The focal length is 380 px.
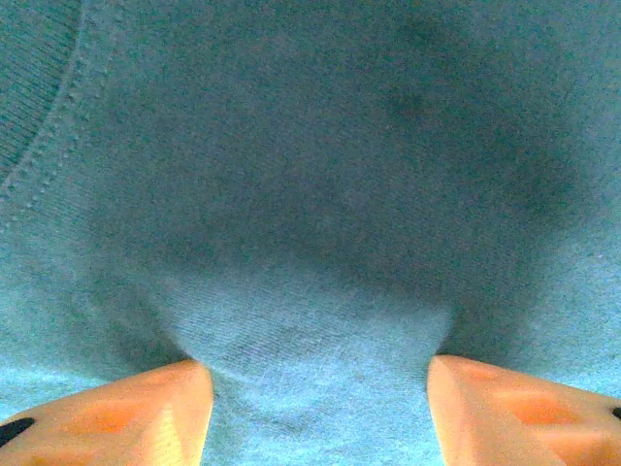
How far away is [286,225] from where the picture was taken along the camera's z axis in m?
0.075

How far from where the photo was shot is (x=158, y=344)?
0.084 meters

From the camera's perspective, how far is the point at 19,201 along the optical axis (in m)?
0.070

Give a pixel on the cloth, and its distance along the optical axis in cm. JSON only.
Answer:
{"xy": [310, 330], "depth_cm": 8.2}

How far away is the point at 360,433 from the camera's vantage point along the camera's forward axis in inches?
3.92

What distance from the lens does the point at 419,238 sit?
76 mm

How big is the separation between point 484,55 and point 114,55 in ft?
0.201

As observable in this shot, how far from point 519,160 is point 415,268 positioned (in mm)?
28

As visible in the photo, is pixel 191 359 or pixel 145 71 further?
pixel 191 359

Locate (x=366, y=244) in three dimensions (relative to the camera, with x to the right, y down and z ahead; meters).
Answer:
(0.011, 0.002, 0.077)

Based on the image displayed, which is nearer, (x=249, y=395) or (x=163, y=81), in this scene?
(x=163, y=81)

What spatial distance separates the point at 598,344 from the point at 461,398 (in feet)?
0.129

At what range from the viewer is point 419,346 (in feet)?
0.286

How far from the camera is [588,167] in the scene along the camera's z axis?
0.069 metres

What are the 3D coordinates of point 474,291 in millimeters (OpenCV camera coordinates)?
(35, 13, 82)

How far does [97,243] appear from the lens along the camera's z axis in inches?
2.96

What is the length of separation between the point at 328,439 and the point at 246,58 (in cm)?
9.3
